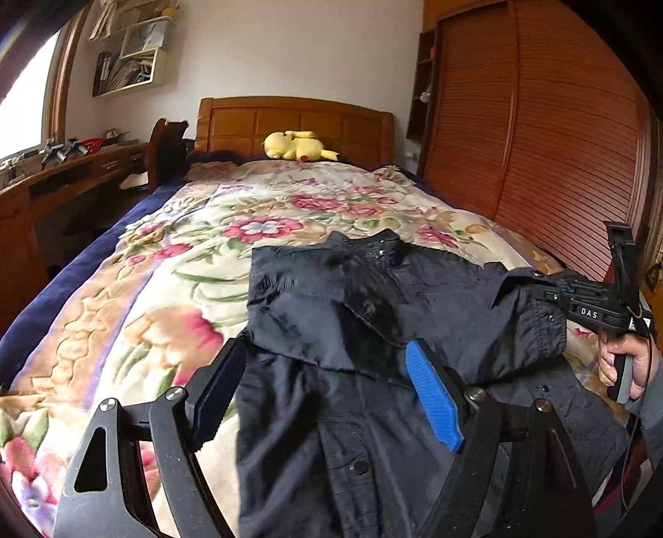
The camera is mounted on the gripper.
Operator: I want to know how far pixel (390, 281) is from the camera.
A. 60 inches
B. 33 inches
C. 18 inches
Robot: C
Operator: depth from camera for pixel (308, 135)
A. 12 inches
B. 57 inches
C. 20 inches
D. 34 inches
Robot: B
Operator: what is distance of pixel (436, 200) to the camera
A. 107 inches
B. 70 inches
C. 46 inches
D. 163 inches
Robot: C
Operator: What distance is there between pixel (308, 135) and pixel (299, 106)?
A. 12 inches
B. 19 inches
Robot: A
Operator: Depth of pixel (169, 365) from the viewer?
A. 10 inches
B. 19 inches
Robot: A
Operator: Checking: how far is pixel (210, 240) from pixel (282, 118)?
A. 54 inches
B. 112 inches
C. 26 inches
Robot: A
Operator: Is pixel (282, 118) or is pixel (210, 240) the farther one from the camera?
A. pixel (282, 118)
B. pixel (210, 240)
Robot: A
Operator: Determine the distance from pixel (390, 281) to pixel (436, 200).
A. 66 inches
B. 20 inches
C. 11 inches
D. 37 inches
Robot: D
